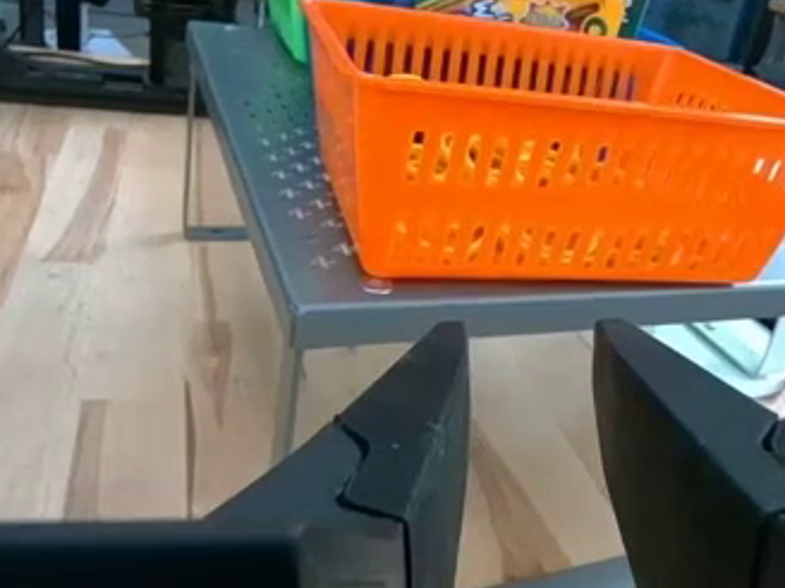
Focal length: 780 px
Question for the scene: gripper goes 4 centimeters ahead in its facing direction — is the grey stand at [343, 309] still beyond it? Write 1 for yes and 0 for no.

1

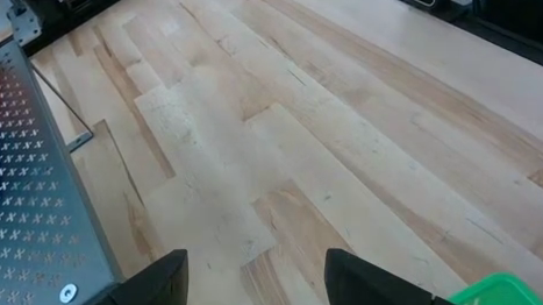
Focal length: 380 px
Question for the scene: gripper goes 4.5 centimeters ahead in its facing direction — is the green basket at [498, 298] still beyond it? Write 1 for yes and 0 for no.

1

